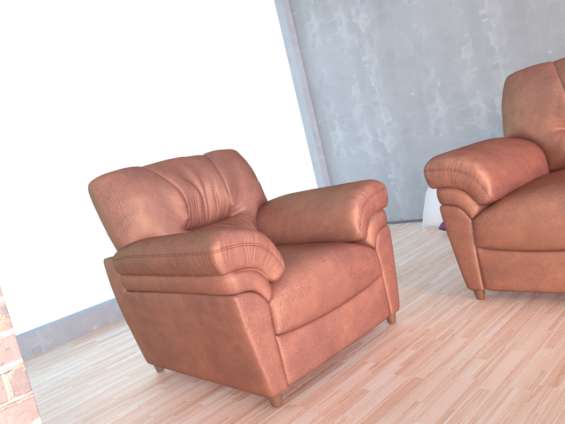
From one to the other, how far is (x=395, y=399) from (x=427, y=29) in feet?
10.3

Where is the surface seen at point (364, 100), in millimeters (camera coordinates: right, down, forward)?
(733, -987, 4345)

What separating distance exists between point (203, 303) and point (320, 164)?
3.32m

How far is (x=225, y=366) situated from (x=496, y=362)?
90 centimetres

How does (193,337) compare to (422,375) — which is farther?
(193,337)

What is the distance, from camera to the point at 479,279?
2.08 m

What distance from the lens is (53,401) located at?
215 cm

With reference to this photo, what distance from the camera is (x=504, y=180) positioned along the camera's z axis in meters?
2.03

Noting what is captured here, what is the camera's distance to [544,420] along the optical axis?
1234 mm

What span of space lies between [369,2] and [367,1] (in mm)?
28

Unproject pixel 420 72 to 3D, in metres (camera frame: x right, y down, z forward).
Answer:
(1.10, -1.12, 3.91)

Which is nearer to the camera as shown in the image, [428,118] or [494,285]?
[494,285]

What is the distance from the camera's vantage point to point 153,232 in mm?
2035

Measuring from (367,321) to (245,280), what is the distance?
0.64 metres

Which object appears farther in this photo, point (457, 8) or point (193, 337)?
point (457, 8)

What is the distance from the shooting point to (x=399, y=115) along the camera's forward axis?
4.14 m

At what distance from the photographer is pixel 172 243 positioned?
1.65 metres

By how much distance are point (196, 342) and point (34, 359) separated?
164 cm

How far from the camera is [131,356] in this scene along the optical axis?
8.22 ft

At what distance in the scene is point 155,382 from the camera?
2.09m

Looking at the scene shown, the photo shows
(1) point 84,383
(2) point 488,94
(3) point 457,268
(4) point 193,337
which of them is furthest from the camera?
(2) point 488,94

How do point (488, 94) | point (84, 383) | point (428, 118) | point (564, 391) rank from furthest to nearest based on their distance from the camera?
point (428, 118)
point (488, 94)
point (84, 383)
point (564, 391)

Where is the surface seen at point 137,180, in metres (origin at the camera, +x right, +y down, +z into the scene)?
(-0.62, -0.13, 2.10)
